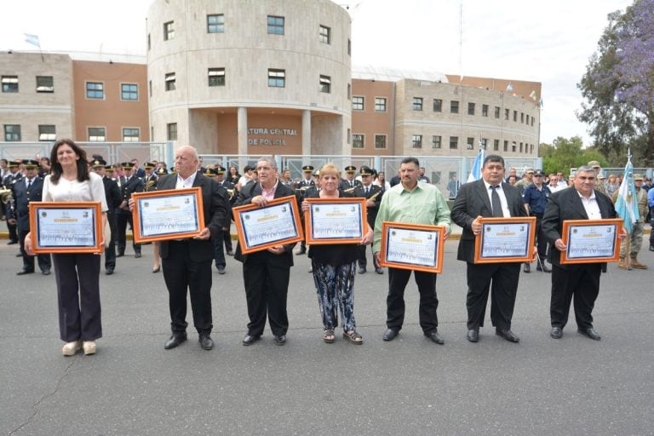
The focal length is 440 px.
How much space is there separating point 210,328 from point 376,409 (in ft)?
6.99

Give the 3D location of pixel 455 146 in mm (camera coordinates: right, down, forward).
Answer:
(13395, -7432, 46469)

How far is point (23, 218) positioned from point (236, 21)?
2612 cm

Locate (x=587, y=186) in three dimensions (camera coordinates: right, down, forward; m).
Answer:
(3.01, -0.37, 5.14)

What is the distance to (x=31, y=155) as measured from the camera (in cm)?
1425

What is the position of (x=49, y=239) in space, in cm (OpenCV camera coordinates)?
(-276, 22, 443)

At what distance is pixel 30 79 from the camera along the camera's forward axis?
34250 millimetres

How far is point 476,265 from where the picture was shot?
5074 millimetres

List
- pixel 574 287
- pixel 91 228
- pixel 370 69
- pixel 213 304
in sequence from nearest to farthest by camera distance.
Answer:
1. pixel 91 228
2. pixel 574 287
3. pixel 213 304
4. pixel 370 69

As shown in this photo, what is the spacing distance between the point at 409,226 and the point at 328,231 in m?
0.87

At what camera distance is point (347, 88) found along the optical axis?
3625cm

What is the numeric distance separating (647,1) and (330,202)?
3016 centimetres

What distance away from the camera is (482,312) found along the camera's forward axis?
5.07 meters

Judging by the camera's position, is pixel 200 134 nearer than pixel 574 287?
No

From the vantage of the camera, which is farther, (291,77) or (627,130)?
(627,130)

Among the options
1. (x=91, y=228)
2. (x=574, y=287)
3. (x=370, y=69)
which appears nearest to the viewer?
(x=91, y=228)

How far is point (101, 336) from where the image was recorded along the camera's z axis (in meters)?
4.76

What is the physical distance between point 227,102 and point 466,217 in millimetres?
28977

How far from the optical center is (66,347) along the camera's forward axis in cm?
448

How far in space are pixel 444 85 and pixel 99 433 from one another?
1836 inches

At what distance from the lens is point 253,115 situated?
114 feet

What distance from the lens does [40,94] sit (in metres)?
34.3
